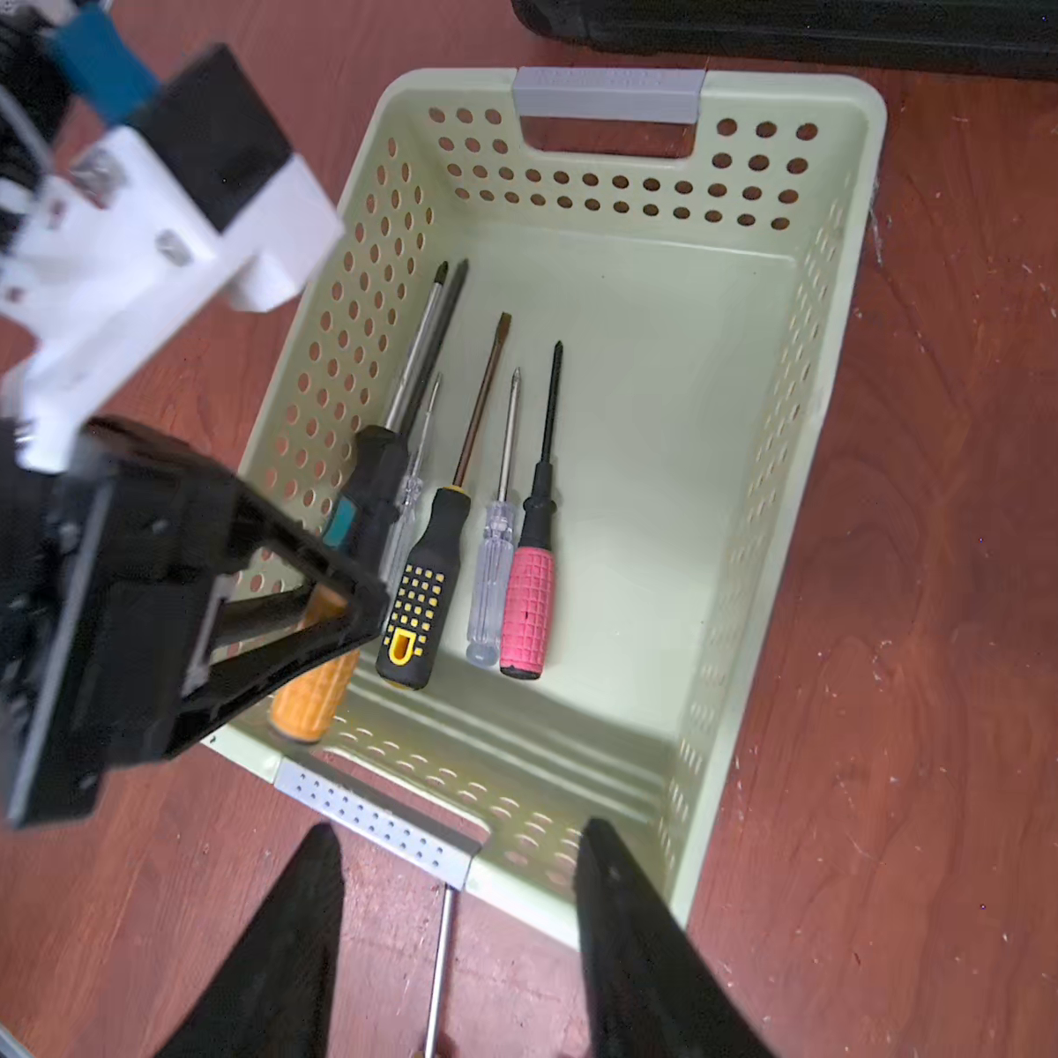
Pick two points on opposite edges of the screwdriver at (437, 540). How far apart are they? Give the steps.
Physical size ~ 18.7 cm
Edge pixels: (398, 685), (498, 322)
Apparent size = sqrt((498 - 398)**2 + (685 - 322)**2) = 377 px
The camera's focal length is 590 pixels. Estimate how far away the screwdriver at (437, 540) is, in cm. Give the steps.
Distance = focal length * physical size / apparent size = 590 * 18.7 / 377 = 29.3 cm
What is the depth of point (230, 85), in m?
0.126
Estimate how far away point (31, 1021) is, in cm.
32.2
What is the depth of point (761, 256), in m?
0.291
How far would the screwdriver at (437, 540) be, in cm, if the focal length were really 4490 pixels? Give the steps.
Distance = focal length * physical size / apparent size = 4490 * 18.7 / 377 = 222.7 cm
